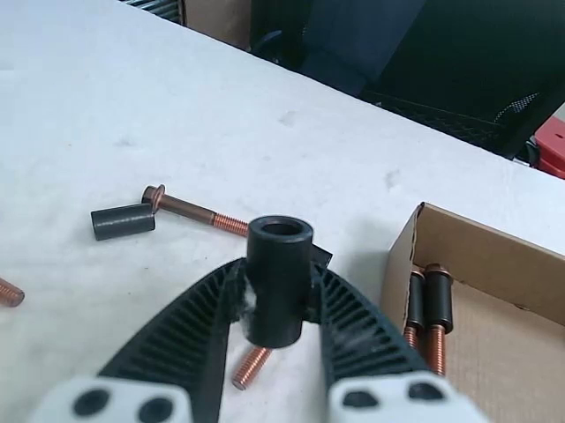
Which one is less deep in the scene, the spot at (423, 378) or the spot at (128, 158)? the spot at (423, 378)
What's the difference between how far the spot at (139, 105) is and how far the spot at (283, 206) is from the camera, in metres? 0.047 m
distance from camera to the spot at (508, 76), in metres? 0.602 m
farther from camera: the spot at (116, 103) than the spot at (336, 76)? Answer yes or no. no
